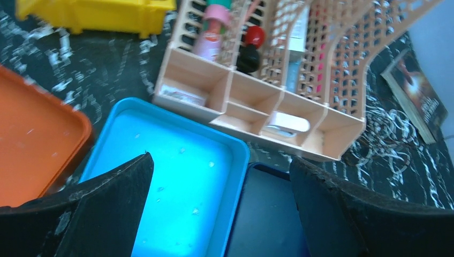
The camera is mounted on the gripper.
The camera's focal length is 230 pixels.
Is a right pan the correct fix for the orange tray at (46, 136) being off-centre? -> no
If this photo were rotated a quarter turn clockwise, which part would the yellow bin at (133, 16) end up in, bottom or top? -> top
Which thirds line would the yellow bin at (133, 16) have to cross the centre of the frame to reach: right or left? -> right
